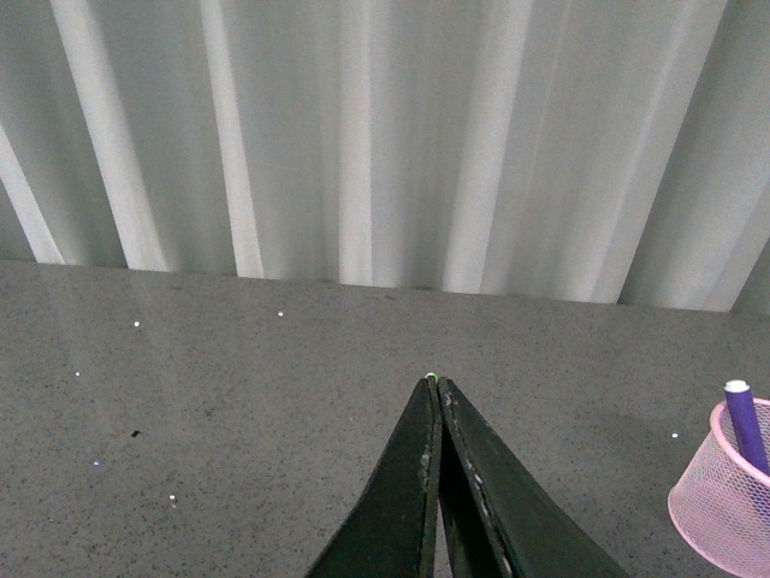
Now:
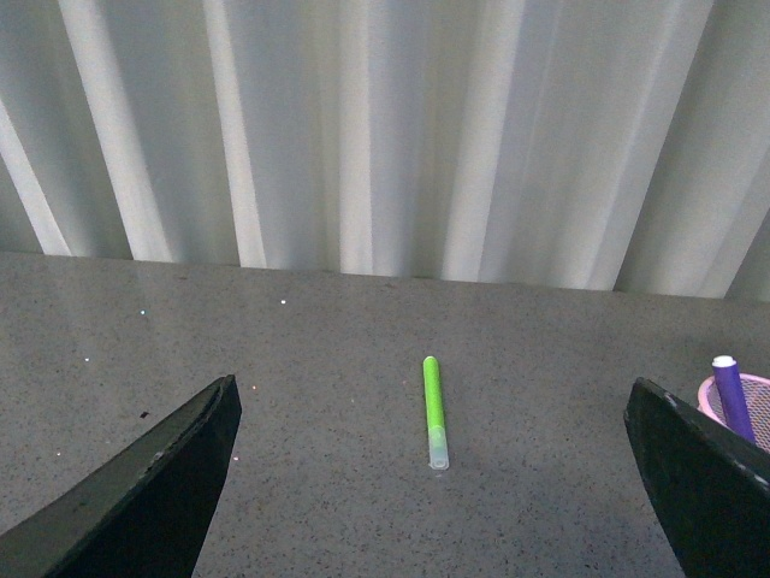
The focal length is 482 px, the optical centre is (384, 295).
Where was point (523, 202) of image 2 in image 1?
[527, 213]
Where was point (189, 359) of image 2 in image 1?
[183, 374]
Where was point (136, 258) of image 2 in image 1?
[131, 267]
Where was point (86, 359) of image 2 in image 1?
[76, 373]
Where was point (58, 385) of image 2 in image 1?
[47, 402]
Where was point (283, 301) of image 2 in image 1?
[280, 313]
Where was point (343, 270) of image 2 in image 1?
[342, 280]
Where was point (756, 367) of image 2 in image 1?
[764, 385]
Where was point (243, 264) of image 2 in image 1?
[240, 273]
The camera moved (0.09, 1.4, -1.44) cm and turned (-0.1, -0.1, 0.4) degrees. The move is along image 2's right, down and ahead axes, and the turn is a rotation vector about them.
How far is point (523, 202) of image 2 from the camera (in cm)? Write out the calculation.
In image 1: (527, 213)
Lens distortion: small
With the camera's turn undone = (527, 213) rotated by (0.1, 0.1, -0.4) degrees = (527, 211)
Shift in y = 211 - 202 = 9 px, too small to triangulate
Depth by eye ≈ 62.7 cm
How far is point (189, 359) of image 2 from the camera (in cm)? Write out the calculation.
In image 1: (183, 374)
Lens distortion: small
With the camera's turn undone = (183, 374) rotated by (0.1, 0.1, -0.4) degrees = (185, 374)
Shift in y = 374 - 359 = 15 px
Pixels from centre = 374 - 295 = 79 px
Depth = (focal length · move down - pixels from centre · move ahead) / shift = (482 · 1.4 - 79 · (-1.44)) / 15 = (674.8 - (-113.76)) / 15 = 788.56 / 15 = 52.6 cm
